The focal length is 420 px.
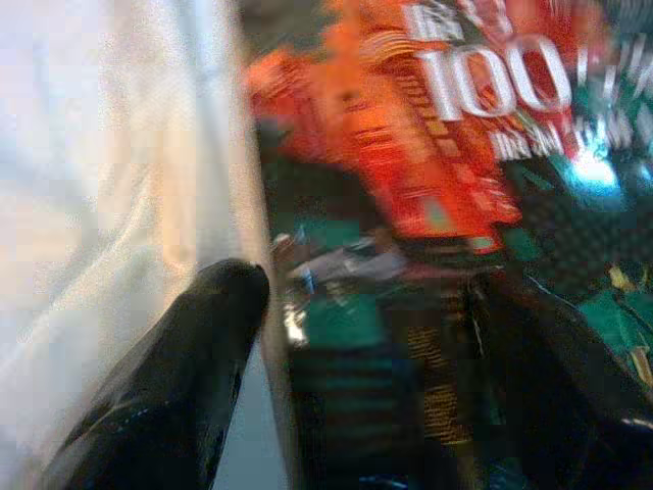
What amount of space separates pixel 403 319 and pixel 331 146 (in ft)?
0.164

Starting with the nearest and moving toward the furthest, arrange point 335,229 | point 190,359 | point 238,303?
point 190,359 → point 238,303 → point 335,229

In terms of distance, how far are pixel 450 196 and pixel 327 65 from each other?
5.2 cm

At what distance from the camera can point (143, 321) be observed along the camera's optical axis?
0.093 metres

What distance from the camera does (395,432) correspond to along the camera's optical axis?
0.093 metres

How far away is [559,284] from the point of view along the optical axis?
110 mm

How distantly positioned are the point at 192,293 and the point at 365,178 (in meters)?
0.055

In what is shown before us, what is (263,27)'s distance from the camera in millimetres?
118

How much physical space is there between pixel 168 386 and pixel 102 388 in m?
0.012

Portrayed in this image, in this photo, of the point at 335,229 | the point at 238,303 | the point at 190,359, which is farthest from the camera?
the point at 335,229

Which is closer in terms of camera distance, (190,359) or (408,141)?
(190,359)

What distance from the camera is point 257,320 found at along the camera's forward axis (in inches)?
3.79

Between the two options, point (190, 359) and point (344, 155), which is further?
point (344, 155)

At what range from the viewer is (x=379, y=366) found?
0.097 metres

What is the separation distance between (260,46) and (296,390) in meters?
0.095

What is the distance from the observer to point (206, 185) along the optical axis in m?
0.105

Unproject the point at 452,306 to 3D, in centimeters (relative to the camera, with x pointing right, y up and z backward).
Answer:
(3.1, -1.6, -10.4)

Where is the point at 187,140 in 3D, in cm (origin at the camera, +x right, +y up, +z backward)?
(-3.8, 2.8, -10.8)

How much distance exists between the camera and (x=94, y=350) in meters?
0.083

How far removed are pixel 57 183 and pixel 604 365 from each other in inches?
4.58

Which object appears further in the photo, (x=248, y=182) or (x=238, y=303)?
(x=248, y=182)

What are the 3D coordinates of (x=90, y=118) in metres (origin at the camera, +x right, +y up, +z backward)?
(-0.061, 0.032, -0.102)

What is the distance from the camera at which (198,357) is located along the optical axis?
0.066 metres
